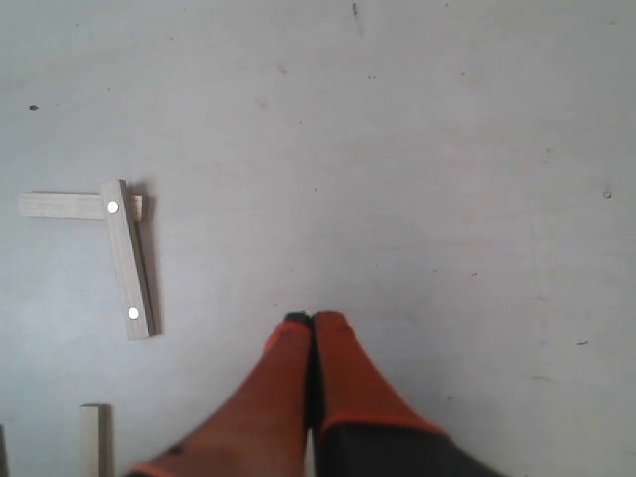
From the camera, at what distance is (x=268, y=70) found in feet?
1.07

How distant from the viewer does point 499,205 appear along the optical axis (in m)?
0.28

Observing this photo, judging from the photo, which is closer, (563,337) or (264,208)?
(563,337)

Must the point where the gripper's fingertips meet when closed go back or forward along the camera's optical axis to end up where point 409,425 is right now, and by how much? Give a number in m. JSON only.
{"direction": "back", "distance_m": 0.048}

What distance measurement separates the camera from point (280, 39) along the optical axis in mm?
326

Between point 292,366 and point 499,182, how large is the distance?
0.22 m

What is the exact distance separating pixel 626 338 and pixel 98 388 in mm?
331

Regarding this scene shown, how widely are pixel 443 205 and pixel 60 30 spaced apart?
32.2cm

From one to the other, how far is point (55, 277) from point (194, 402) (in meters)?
0.14

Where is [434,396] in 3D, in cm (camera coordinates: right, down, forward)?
(6.7, 10.0, 27.9)

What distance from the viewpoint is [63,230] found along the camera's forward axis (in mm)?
368

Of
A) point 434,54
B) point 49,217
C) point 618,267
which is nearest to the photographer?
point 618,267

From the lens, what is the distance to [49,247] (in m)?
0.37

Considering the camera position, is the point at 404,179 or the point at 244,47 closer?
the point at 404,179

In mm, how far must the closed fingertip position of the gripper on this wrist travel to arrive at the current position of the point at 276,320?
196

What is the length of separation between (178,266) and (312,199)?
0.348ft

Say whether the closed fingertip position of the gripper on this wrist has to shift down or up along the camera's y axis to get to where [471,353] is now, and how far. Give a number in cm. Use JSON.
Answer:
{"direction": "down", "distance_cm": 4.3}

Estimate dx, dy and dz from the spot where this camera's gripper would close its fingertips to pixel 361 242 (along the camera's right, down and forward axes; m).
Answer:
(0.028, -0.017, 0.178)

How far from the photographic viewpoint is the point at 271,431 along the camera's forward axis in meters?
0.07

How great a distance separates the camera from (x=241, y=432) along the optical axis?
0.224 feet

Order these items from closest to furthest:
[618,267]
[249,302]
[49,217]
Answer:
1. [618,267]
2. [249,302]
3. [49,217]

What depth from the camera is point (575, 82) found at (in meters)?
0.27

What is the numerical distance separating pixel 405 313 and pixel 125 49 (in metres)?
0.28

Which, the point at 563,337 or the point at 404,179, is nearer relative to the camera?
the point at 563,337

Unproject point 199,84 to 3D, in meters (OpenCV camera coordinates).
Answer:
(-0.082, -0.093, 0.342)

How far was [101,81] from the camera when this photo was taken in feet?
1.21

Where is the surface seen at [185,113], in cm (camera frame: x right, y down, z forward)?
(-9.2, -7.3, 34.4)
